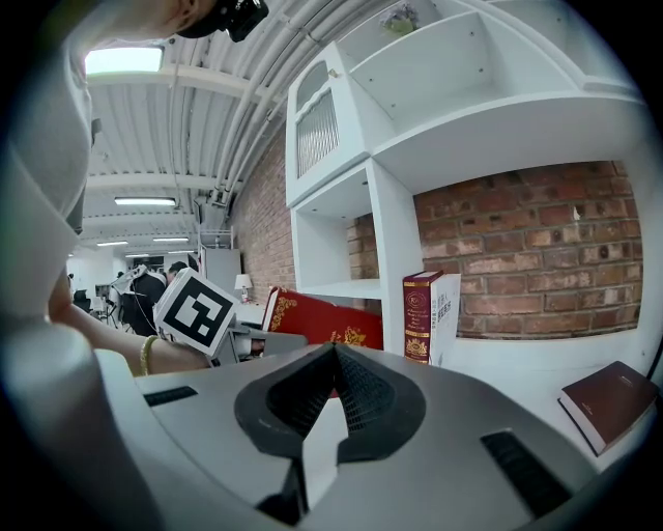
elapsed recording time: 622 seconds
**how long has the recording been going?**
it's been going for 622 seconds.

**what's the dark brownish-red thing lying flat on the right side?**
it's a closed book.

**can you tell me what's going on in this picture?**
a wide-angle gripper camera looks at a white shelf unit against a brick wall with a few books on it, while someone's arm and another gripper with a black and white marker show on the left.

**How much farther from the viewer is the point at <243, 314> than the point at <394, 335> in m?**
0.950 m

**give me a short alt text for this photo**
gripper view of books and white shelving

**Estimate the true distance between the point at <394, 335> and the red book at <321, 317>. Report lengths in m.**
0.135 m

